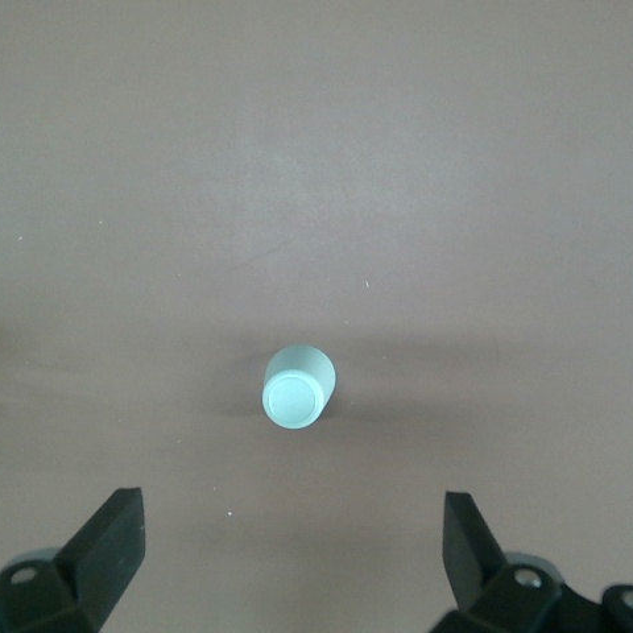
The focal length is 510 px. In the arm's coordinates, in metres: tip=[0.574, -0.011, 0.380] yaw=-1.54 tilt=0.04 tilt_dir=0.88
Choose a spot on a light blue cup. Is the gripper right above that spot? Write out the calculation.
Light blue cup: at (301, 372)
Where the gripper would land: (329, 341)
Gap right in the image ≈ -0.022 m
Gap up in the image ≈ -0.015 m
Image right, in the arm's axes = (cos(yaw), sin(yaw)) = (cos(-1.54), sin(-1.54)) = (0.031, -1.000)
Image up, in the arm's axes = (-sin(yaw), cos(yaw)) = (1.000, 0.031)
Move = gap right × image right + gap up × image up = -0.022 × (0.031, -1.000) + (-0.015) × (1.000, 0.031) = (-0.016, 0.022) m
New position = tip + move = (0.574, -0.011) + (-0.016, 0.022) = (0.558, 0.011) m
Distance to move = √((-0.016)² + 0.022²) = 0.027 m
Lined up (within 0.02 m)? 0.027 ≥ 0.02, so no
